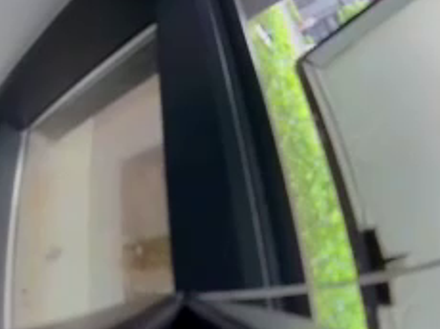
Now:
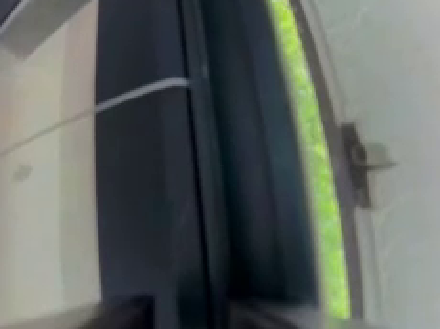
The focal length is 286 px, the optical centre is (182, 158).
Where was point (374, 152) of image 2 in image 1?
[393, 253]
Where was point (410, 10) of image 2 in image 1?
[423, 120]
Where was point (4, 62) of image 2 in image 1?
[38, 148]
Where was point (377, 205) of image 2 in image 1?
[397, 301]
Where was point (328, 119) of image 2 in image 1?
[350, 223]
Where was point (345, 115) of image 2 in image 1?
[366, 220]
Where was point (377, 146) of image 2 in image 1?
[397, 248]
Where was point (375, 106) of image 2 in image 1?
[393, 209]
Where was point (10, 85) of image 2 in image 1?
[45, 169]
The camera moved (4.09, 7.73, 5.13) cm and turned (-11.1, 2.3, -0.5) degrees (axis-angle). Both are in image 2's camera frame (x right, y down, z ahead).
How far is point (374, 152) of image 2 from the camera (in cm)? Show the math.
Match in image 1: (393, 253)
Lens distortion: too large to triangulate
Depth by eye: about 33.9 cm
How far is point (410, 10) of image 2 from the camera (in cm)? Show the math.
Match in image 1: (423, 120)
Lens distortion: too large to triangulate
Depth by eye: about 30.7 cm
